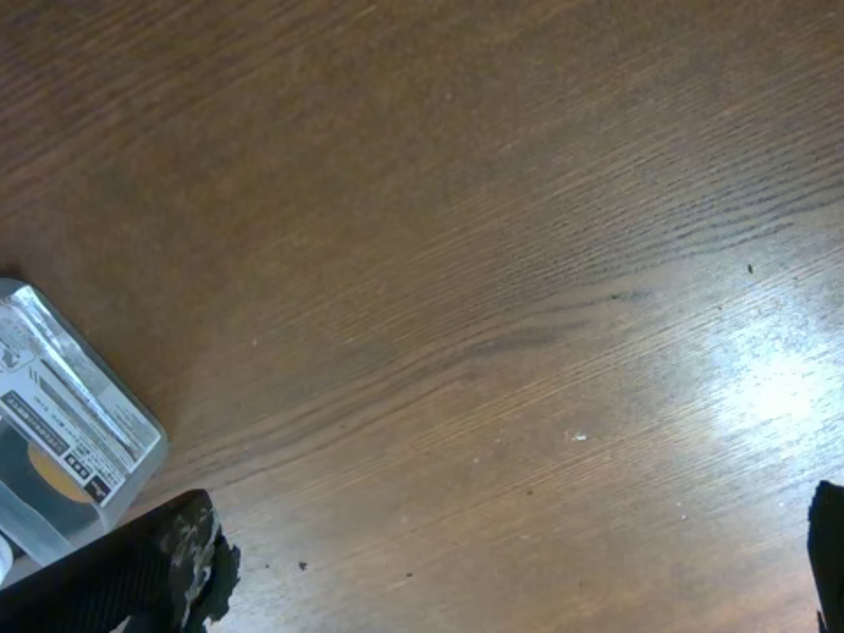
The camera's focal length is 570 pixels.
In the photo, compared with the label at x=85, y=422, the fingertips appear lower.
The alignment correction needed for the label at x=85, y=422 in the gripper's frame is 176 millimeters to the left and 73 millimeters down.
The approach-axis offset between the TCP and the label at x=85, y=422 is 129 millimeters.
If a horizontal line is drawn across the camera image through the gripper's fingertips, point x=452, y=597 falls below it.
